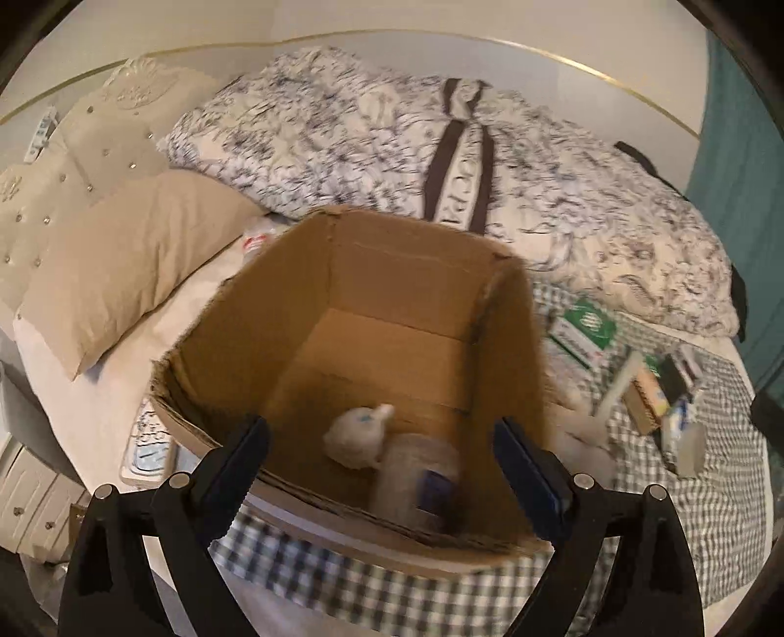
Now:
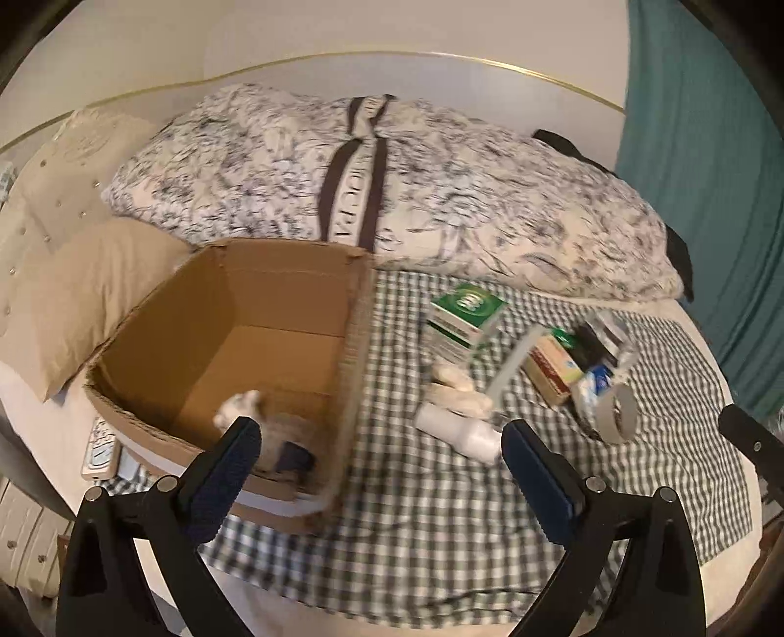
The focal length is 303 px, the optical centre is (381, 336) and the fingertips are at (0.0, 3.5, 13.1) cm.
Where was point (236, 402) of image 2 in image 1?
[364, 419]
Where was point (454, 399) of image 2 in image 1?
[574, 422]
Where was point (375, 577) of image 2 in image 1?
[496, 621]
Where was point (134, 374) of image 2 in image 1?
[217, 370]
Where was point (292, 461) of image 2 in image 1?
[434, 495]
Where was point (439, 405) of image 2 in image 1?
[563, 429]
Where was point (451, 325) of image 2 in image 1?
[575, 343]
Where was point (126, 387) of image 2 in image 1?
[206, 391]
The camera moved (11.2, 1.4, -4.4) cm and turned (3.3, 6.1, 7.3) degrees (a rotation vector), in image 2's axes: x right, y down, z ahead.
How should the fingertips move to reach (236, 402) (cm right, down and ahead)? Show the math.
In image 1: (364, 419)
Lens distortion: too large to triangulate
Estimated depth ≈ 26.7 cm
Right of the camera ≈ -14.1 cm
Down from the camera ≈ 6.4 cm
From the fingertips = (right, down, depth) − fingertips = (-14.1, 6.4, 26.7) − (0.0, 3.5, 13.1) = (-14.1, 2.9, 13.6) cm
If I closed now, would that point be between the fingertips? no
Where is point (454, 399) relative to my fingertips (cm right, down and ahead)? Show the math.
In image 1: (574, 422)
Lens distortion: too large to triangulate
Estimated depth ≈ 33.0 cm
Right of the camera ≈ 8.3 cm
Down from the camera ≈ 7.1 cm
From the fingertips = (right, down, depth) − fingertips = (8.3, 7.1, 33.0) − (0.0, 3.5, 13.1) = (8.3, 3.6, 19.9) cm
If I closed now, would that point be between the fingertips? no
